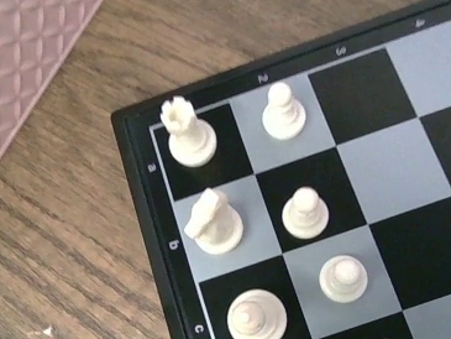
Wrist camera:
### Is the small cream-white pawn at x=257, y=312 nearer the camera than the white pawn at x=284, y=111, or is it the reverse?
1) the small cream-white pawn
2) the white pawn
1

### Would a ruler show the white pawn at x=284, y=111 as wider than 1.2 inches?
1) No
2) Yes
1

